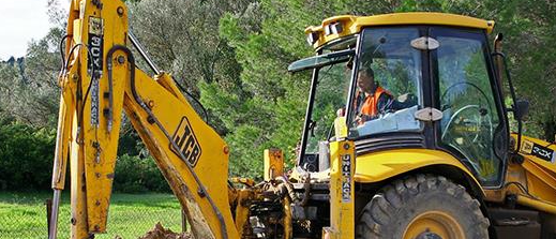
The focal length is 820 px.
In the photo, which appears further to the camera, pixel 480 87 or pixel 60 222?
pixel 60 222

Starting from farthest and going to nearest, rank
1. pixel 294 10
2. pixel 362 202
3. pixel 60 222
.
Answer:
pixel 294 10 → pixel 60 222 → pixel 362 202

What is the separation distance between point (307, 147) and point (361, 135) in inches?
42.7

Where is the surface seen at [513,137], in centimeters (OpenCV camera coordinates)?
(236, 19, 838)

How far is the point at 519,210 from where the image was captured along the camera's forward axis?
812 centimetres

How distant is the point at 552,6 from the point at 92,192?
1428 centimetres

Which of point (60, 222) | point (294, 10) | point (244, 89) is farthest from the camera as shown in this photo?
point (244, 89)

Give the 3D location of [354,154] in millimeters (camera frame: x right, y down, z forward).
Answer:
(622, 291, 6795)

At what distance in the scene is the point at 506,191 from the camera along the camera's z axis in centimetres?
813

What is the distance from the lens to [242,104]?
19175 millimetres

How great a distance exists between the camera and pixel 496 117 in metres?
7.99

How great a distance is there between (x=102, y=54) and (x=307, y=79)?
10495 millimetres

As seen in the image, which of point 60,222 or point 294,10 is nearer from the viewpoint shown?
point 60,222

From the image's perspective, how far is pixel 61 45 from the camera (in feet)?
20.9

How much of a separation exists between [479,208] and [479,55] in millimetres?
1481

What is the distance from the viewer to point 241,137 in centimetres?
1815

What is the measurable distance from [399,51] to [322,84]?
104 centimetres

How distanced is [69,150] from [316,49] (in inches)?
120

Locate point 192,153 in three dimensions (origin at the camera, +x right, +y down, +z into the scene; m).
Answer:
(-0.72, 0.29, 6.84)

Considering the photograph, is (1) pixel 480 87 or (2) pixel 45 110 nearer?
(1) pixel 480 87

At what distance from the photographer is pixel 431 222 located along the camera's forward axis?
23.7ft

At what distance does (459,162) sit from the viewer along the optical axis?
748 cm

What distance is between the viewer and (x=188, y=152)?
6.80 m
